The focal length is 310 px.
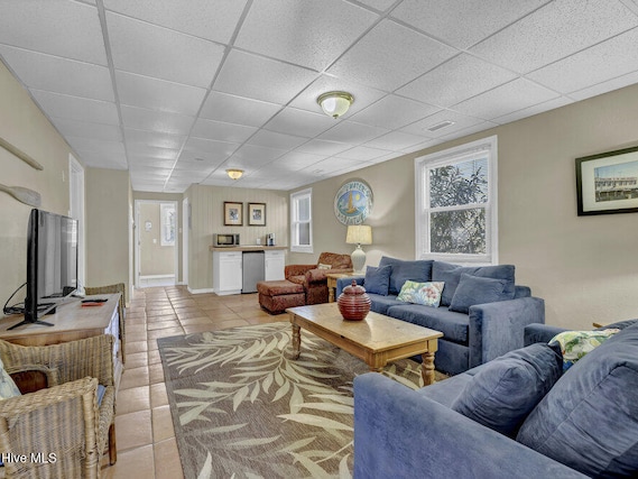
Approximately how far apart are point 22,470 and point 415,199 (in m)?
4.35

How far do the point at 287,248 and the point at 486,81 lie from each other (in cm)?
573

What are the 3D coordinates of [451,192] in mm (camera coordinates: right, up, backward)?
(1729, 619, -4108)

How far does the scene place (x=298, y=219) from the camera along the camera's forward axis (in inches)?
305

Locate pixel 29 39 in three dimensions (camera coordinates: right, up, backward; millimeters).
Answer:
(-1777, 1226, -1881)

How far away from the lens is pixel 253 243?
25.4 ft

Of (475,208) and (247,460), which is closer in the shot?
(247,460)

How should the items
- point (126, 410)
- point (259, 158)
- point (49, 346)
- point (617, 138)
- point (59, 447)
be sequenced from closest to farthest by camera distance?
point (59, 447)
point (49, 346)
point (126, 410)
point (617, 138)
point (259, 158)

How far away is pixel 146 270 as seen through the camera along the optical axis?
9682 mm

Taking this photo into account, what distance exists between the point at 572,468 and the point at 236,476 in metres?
1.47

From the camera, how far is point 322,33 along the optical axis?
187cm

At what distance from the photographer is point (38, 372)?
1555 millimetres

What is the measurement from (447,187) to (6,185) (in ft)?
14.4

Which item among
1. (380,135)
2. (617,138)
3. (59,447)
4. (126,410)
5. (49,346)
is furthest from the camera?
(380,135)

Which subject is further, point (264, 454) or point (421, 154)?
point (421, 154)

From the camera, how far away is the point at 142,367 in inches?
116

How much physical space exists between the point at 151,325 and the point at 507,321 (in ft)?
14.1

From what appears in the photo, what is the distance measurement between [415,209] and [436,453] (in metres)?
3.79

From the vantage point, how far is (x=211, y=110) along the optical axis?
2.96 m

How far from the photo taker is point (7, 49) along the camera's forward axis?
77.4 inches

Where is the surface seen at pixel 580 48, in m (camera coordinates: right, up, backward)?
(1.71, 1.25, -2.07)

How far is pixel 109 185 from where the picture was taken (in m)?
5.24

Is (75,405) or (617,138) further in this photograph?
(617,138)
